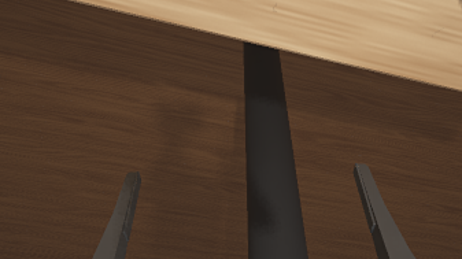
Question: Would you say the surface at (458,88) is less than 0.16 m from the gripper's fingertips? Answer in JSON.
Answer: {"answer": true}

